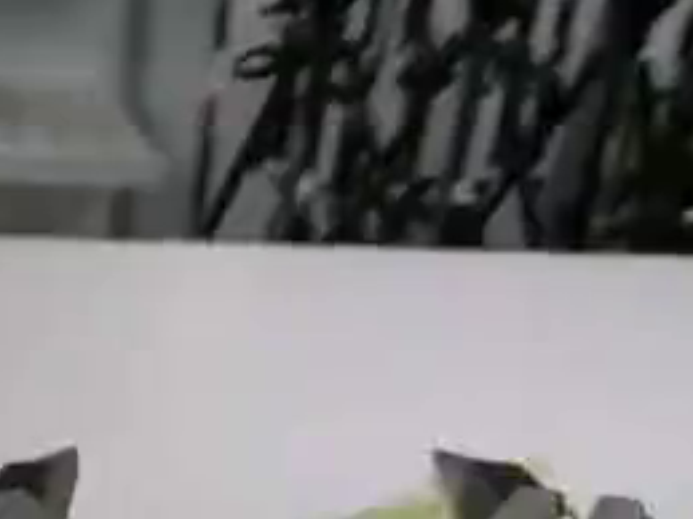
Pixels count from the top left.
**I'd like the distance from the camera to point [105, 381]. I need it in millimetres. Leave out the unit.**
441

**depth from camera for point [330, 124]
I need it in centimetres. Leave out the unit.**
124.0

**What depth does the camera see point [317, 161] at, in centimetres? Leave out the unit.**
124.6

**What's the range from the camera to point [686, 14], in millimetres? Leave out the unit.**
1580

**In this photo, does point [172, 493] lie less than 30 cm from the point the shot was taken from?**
no

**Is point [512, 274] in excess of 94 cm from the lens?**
no

